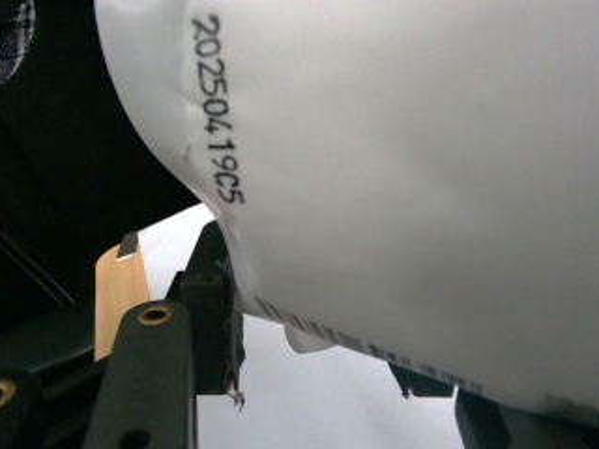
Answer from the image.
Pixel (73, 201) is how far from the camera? ~921 millimetres
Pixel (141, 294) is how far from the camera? ~328 millimetres
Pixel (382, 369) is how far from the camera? ~200 millimetres
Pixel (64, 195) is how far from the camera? ~909 millimetres
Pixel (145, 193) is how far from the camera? ~977 millimetres
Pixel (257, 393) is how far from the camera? ~207 millimetres
